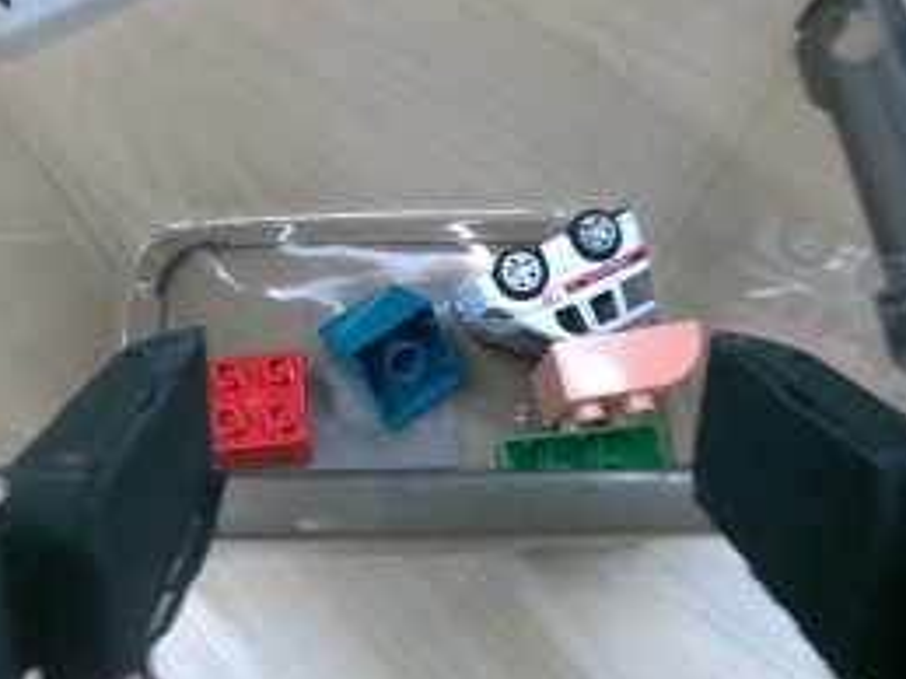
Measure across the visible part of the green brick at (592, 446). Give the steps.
Physical size ≈ 4.9 cm
Endpoints: (501, 446), (666, 446)
Apparent size = 666 - 501 = 165 px
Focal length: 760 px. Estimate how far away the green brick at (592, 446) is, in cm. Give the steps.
Distance = focal length · physical size / apparent size = 760 · 4.9 / 165 = 22.6 cm
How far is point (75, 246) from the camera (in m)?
0.259
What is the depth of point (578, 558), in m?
0.241
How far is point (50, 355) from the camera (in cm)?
25.0
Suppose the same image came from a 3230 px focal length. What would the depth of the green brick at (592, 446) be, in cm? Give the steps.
Distance = focal length · physical size / apparent size = 3230 · 4.9 / 165 = 95.9 cm
